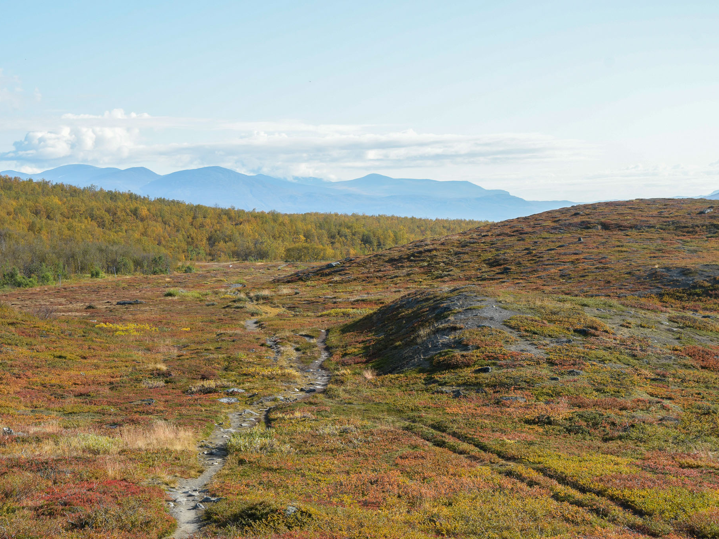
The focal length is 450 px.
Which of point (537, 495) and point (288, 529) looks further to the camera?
point (537, 495)

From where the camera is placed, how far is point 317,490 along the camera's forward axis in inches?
497

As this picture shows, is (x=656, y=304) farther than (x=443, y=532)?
Yes

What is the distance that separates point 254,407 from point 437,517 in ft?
49.7

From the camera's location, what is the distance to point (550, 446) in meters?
16.0

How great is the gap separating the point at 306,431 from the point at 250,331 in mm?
36279

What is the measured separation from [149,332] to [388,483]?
4584 centimetres

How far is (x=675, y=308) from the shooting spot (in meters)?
43.5

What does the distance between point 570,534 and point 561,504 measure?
5.97ft

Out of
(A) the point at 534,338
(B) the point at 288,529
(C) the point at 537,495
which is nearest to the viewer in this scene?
(B) the point at 288,529

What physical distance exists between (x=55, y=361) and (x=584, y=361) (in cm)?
3554

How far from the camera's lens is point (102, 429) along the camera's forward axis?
17.5 metres

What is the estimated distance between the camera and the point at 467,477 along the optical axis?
13.3 metres

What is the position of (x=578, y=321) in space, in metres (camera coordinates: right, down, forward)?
(16.48, 3.97, 34.25)

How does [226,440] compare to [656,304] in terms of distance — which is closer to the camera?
[226,440]

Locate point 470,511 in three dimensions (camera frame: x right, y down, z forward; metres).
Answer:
(2.69, 5.88, 10.98)

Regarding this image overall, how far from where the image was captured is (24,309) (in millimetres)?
61494

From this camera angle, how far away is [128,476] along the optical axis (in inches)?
489

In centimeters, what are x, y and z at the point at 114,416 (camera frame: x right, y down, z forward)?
(-1119, 673, 2035)

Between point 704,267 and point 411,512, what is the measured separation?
5994 centimetres

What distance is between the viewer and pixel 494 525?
10274mm

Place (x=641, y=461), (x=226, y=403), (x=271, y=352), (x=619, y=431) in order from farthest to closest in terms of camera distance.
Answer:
(x=271, y=352)
(x=226, y=403)
(x=619, y=431)
(x=641, y=461)

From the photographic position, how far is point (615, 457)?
580 inches
